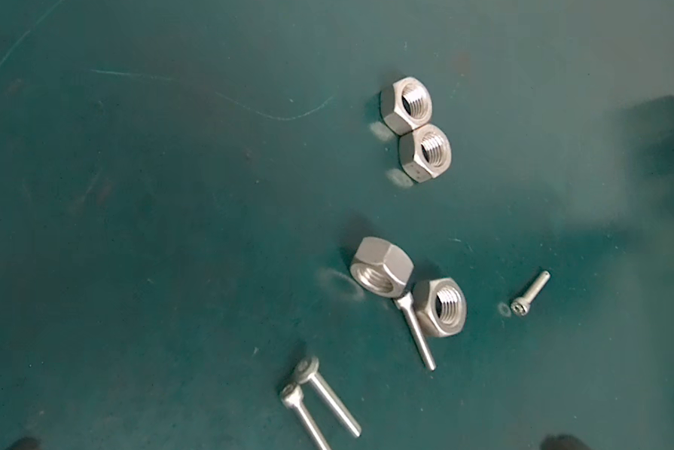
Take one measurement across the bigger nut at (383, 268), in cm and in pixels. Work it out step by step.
Real span ~ 2.4 cm
Edge pixels: (354, 256), (409, 279)
Span in the image = sqrt((409 - 354)**2 + (279 - 256)**2) = 60 px
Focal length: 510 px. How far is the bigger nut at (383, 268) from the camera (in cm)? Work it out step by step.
Depth = focal length * real span / span in the image = 510 * 2.4 / 60 = 20.4 cm
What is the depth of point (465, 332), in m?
0.243
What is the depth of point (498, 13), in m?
0.313
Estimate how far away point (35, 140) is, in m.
0.167
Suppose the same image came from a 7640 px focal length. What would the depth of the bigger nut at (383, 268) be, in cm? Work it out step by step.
Depth = focal length * real span / span in the image = 7640 * 2.4 / 60 = 305.6 cm
